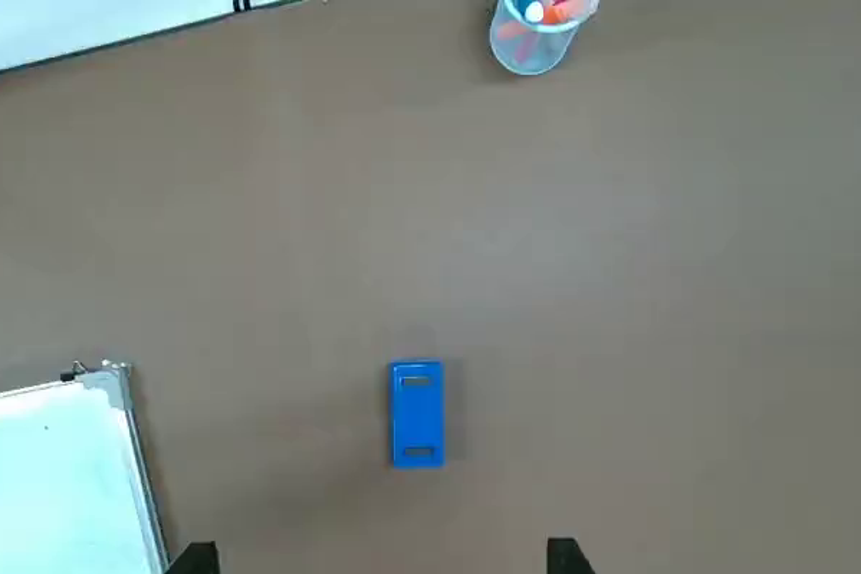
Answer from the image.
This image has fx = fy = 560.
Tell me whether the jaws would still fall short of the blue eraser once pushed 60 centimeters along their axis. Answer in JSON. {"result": false}
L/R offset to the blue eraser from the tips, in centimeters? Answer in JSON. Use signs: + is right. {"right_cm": 0.7}
